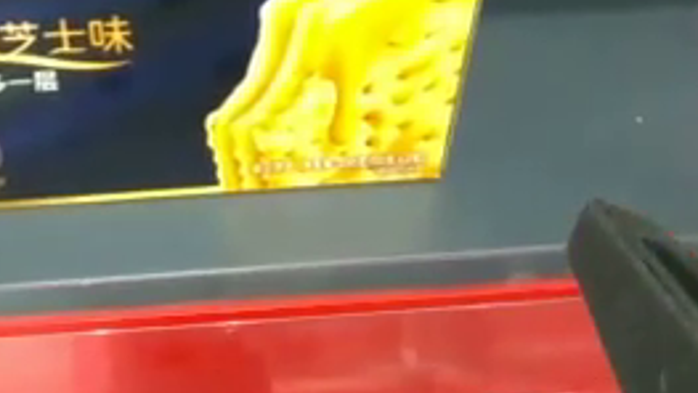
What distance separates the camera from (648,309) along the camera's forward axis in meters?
0.115

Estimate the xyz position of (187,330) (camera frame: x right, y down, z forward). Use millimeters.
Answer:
(-46, 38, 245)

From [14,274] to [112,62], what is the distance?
0.223ft

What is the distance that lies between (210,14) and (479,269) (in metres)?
0.107

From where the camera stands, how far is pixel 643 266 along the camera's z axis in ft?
0.390

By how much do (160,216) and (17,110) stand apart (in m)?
0.054

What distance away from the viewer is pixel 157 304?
9.76 inches

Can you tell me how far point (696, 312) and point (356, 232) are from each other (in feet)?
0.530

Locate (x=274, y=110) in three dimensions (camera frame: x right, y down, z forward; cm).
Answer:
(-2.2, -2.5, 25.9)

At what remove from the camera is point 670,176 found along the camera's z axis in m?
0.300

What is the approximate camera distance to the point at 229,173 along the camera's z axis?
0.891 ft

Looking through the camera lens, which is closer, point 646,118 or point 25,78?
point 25,78

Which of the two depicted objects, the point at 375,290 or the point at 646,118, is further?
the point at 646,118

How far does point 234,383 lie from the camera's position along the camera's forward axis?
0.254m

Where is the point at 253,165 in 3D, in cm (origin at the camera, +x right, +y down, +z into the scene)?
(-3.0, -0.9, 27.1)

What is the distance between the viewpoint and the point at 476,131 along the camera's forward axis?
1.012ft

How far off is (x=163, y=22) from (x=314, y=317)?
93 mm

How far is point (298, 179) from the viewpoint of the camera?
0.914 feet

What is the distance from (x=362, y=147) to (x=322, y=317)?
5.5 centimetres

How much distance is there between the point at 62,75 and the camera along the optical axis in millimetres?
237

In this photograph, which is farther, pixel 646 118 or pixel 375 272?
pixel 646 118
